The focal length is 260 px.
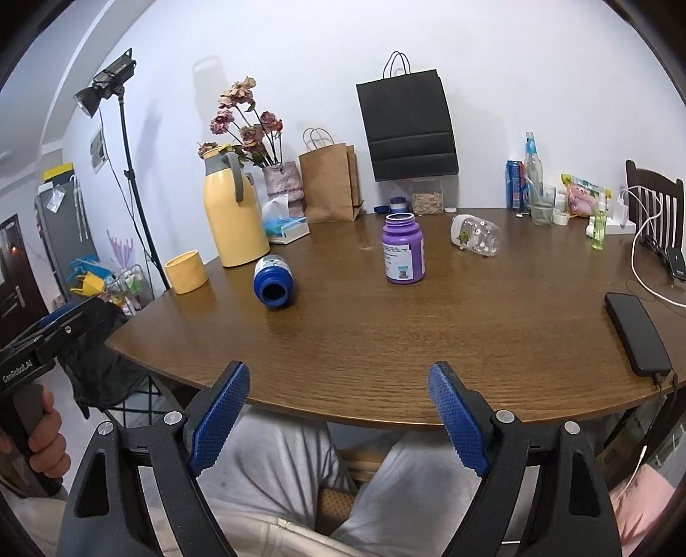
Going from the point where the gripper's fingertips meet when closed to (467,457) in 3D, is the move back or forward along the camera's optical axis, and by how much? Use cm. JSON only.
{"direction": "back", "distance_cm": 6.3}

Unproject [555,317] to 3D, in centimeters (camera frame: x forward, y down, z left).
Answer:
(24.4, 3.3, -26.8)

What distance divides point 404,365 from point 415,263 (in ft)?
0.58

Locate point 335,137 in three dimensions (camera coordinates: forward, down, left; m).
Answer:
(0.809, -0.533, 0.015)

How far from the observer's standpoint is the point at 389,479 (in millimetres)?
277

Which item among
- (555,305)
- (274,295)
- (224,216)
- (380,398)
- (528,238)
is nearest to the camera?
(380,398)

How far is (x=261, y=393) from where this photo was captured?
0.804ft

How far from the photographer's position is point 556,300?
268mm

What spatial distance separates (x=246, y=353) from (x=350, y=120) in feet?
2.67

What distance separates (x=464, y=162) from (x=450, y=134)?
174 mm

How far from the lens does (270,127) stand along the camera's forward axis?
2.265ft

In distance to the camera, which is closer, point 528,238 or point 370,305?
point 370,305

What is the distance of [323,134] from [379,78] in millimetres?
291

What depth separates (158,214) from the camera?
126.2cm

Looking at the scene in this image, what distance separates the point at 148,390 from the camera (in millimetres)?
1054

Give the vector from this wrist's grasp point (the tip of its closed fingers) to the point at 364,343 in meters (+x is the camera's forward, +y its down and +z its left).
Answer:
(0.159, 0.023, -0.027)

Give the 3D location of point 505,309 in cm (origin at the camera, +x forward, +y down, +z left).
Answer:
(28.5, 2.3, -20.9)

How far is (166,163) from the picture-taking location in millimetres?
1072

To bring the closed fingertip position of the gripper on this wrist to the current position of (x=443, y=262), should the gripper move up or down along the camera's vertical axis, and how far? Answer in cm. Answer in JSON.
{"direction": "up", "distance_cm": 8.5}

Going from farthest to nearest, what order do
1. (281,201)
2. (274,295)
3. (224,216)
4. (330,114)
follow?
1. (330,114)
2. (281,201)
3. (224,216)
4. (274,295)

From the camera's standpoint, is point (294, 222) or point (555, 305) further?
point (294, 222)

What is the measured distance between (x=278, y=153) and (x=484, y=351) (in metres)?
0.96

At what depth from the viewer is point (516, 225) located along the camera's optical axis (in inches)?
22.09

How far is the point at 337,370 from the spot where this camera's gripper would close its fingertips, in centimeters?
13.8

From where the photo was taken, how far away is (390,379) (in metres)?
0.23

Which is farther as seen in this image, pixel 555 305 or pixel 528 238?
pixel 528 238

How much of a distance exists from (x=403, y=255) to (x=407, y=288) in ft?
0.17
